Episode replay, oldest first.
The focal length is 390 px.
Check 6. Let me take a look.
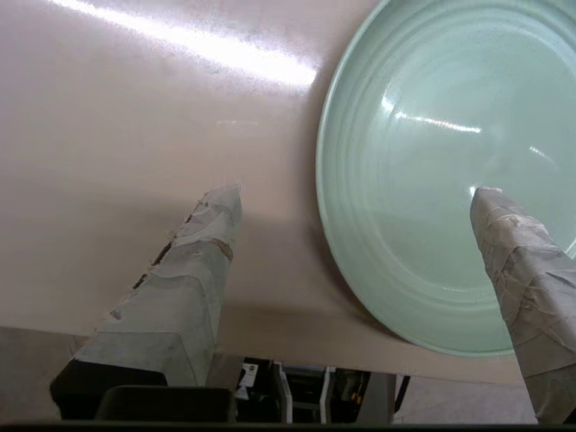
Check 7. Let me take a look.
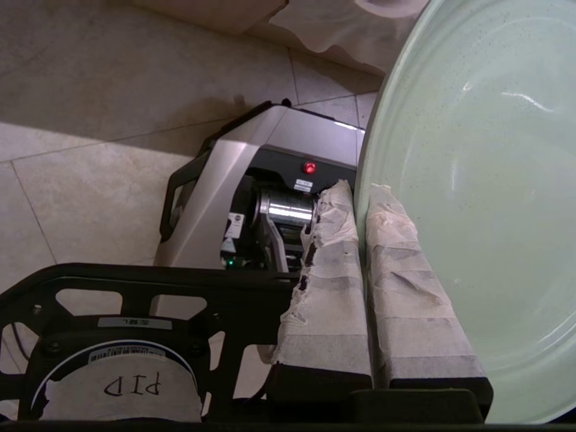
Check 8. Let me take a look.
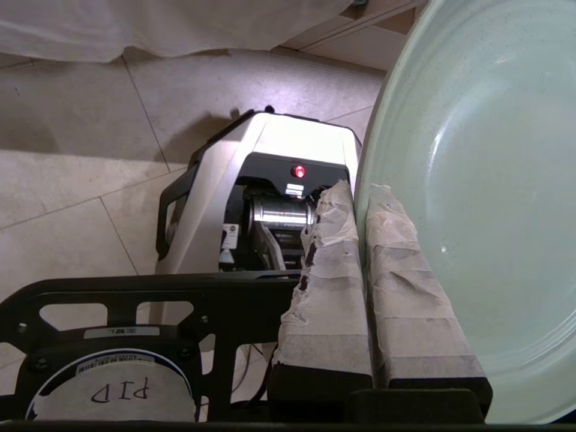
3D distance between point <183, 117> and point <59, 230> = 41.8 cm
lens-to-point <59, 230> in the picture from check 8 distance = 102.3 cm
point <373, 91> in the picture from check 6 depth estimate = 18.0 cm
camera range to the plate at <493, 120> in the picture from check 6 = 19.8 cm
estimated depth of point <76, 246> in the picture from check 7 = 103.9 cm
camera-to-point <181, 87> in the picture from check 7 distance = 100.2 cm
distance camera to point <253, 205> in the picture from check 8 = 93.5 cm
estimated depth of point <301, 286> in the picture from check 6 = 20.0 cm
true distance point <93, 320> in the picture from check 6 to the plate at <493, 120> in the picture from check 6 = 22.2 cm
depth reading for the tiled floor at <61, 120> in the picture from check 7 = 95.4 cm
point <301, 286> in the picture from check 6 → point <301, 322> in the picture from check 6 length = 2.1 cm
